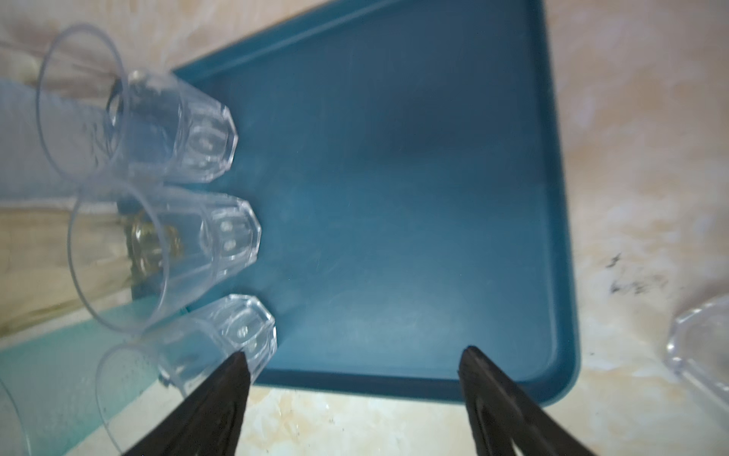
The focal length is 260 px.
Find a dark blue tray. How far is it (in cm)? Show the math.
Pixel: (396, 171)
Opposite edges: (259, 219), (563, 190)
Size in pixels = sqrt((563 - 259)^2 + (219 - 190)^2) = 305 px
Physical size: about 22.5 cm
Depth = focal length * physical size / size in pixels = 260 * 22.5 / 305 = 19.2 cm
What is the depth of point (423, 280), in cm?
18.8
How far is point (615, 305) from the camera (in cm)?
15.6
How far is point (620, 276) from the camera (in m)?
0.154
